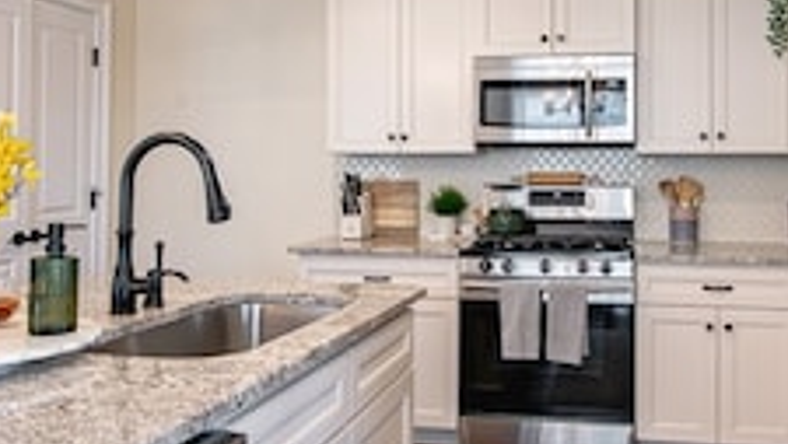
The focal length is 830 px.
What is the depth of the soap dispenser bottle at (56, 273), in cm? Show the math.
Edge pixels: (53, 222), (52, 336)
True size: about 21.8 cm
Size in pixels = sqrt((53 - 52)^2 + (336 - 222)^2) = 114 px
Distance = focal length * true size / size in pixels = 830 * 21.8 / 114 = 158.7 cm
